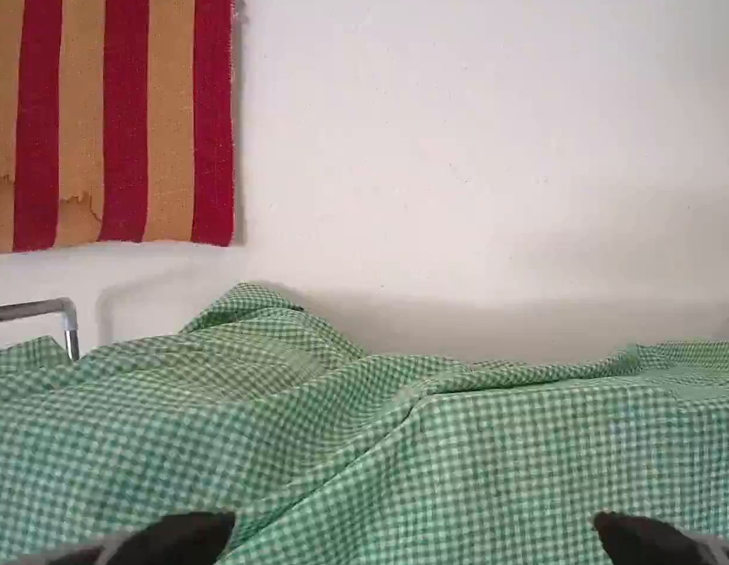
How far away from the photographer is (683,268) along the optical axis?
2.262 ft

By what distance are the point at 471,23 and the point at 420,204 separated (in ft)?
0.73

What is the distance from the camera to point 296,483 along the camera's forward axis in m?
0.31

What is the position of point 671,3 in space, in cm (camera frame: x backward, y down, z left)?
(-70.3, -36.6, -38.6)

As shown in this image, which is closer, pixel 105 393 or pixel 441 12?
pixel 105 393

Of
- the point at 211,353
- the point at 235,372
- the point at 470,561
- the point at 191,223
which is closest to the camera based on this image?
the point at 470,561

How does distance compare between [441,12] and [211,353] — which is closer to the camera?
[211,353]

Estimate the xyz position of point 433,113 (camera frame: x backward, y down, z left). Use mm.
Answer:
(-675, -197, -78)

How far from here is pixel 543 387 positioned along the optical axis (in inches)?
13.19

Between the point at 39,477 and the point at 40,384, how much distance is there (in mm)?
63

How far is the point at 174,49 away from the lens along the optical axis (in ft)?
2.14

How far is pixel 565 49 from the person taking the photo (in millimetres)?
690

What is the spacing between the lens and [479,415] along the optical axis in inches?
12.69

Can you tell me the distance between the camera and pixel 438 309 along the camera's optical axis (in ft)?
2.18

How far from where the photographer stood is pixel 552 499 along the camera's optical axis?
310mm

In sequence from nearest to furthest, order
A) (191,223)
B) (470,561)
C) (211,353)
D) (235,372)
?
(470,561) → (235,372) → (211,353) → (191,223)

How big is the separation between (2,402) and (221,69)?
454 mm

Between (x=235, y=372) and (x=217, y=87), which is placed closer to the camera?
(x=235, y=372)

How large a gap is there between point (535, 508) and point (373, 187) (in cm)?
43.8

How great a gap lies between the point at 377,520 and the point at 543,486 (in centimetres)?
9.9

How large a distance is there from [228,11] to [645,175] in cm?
52.2

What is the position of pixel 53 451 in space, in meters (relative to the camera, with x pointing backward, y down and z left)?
(-0.291, 0.085, 0.165)

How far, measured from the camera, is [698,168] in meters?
0.70
